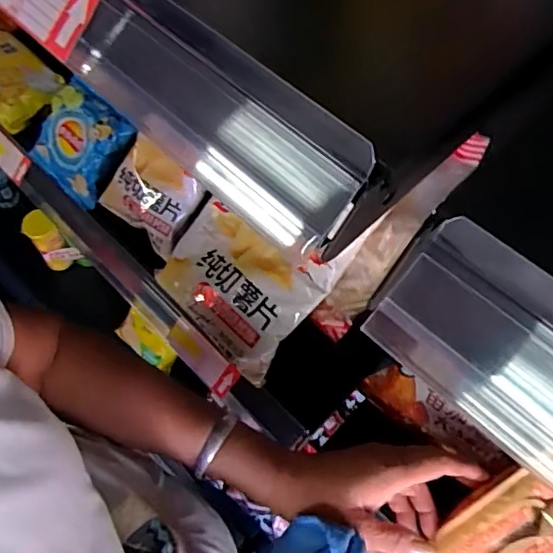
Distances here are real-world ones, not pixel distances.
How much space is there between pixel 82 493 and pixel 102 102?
17.55 inches

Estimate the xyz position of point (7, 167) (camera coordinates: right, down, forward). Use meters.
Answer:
(-0.344, -0.139, 0.692)

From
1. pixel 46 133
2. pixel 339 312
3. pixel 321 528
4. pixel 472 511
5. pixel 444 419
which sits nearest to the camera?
pixel 321 528

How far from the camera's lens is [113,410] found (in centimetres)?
43.0

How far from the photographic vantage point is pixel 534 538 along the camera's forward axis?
40.1cm

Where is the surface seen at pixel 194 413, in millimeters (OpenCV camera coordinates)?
(-66, 109, 442)

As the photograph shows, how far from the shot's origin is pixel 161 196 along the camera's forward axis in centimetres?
57.8

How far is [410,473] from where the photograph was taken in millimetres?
413

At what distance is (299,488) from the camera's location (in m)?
0.413

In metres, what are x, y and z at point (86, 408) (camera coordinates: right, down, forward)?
(-0.147, 0.102, 0.424)

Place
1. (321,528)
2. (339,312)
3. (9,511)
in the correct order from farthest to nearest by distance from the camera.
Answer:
(339,312)
(321,528)
(9,511)

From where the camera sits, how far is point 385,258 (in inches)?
20.54

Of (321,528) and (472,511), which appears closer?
(321,528)

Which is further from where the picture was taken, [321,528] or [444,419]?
[444,419]

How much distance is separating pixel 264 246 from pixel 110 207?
0.691 feet

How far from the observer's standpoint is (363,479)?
41.1 cm

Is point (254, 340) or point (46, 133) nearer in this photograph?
point (254, 340)

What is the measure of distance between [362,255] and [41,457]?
1.066 feet

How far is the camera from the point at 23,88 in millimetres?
666

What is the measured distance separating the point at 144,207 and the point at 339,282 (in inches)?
8.78

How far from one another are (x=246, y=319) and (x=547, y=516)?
11.13 inches

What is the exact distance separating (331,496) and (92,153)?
0.439m

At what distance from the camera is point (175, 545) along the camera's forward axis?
39.0cm
